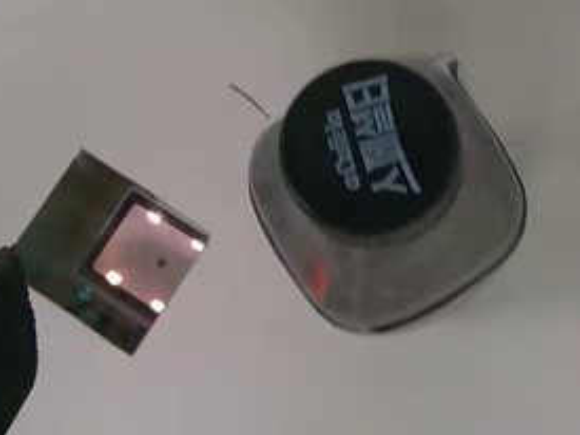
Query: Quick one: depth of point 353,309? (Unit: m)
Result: ~0.209 m
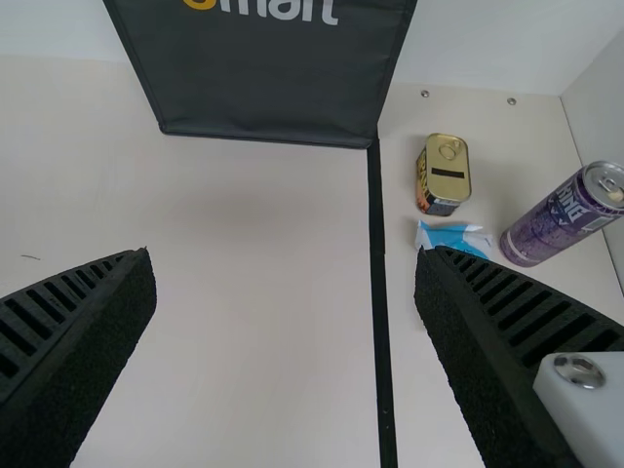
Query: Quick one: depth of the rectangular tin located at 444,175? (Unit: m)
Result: ~0.472 m
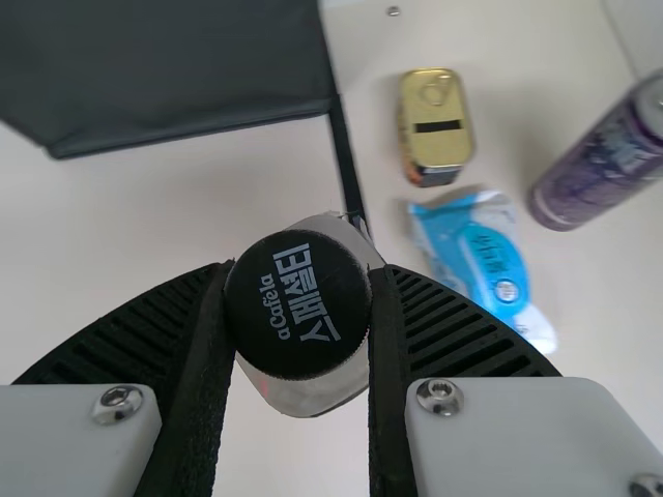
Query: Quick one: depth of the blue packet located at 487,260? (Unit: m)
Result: ~0.304 m
